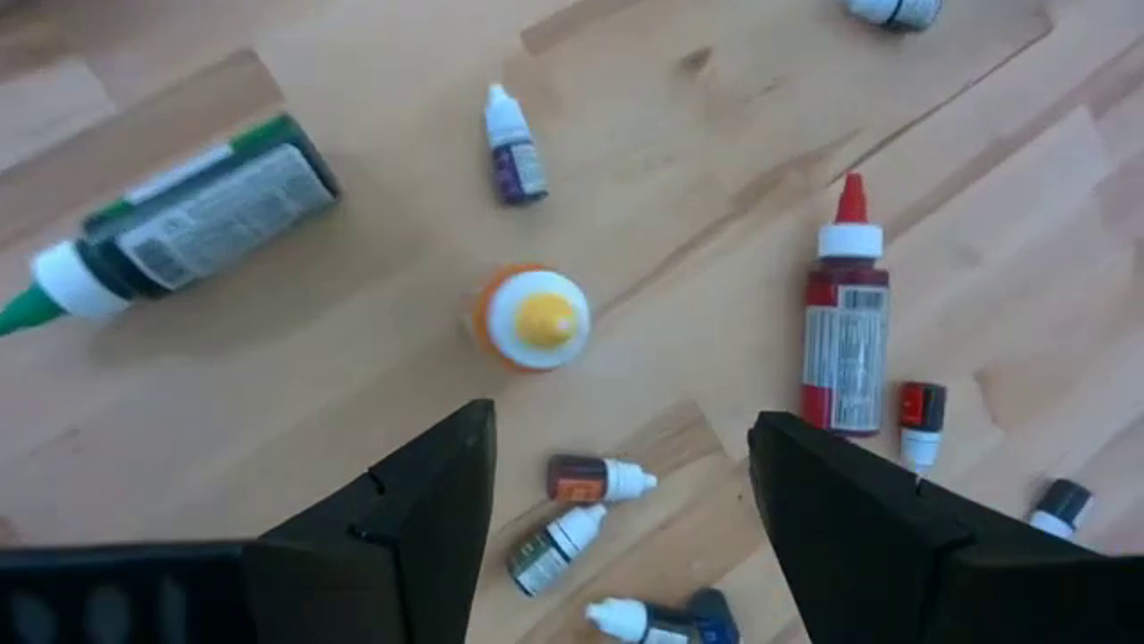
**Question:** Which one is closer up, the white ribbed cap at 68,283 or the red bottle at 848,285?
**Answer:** The white ribbed cap

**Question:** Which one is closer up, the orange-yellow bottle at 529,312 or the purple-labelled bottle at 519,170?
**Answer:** The orange-yellow bottle

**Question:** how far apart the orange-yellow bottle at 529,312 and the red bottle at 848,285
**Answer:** About 16.8 cm

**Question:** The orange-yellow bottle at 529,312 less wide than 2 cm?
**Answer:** No

